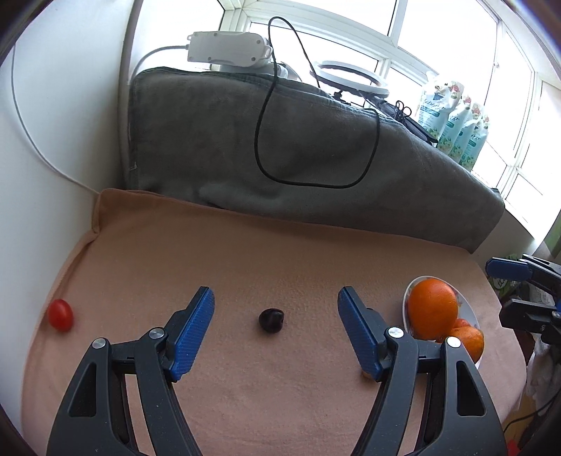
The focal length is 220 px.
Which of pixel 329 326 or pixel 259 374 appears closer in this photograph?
pixel 259 374

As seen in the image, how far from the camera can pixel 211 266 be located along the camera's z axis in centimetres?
24.0

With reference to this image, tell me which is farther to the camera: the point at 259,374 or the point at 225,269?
the point at 225,269

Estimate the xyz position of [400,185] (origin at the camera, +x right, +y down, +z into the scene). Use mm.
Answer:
(183, -71, 276)

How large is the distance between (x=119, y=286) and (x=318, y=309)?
0.224m

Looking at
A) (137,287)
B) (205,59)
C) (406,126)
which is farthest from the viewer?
(406,126)

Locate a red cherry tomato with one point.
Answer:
(61, 314)

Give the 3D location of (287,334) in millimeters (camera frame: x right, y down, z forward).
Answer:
(11, 101, 200)

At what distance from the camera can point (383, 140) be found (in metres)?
0.250

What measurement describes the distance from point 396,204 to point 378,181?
56 millimetres

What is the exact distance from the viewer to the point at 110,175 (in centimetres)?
23.9

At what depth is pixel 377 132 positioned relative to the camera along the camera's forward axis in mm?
244

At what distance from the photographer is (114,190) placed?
22.3 centimetres

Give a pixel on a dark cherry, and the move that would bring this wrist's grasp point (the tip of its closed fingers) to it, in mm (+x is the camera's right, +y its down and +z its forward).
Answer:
(270, 319), offset (-5, 47, 62)

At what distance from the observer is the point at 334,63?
0.522m

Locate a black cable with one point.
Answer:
[315, 185]

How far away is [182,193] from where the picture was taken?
11.45 inches

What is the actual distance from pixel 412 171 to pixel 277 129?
0.676 ft

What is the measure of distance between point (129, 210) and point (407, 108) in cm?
52.0

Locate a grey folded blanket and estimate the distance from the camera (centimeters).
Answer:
(280,147), 24.7 centimeters

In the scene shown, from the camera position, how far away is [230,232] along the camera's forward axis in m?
0.287
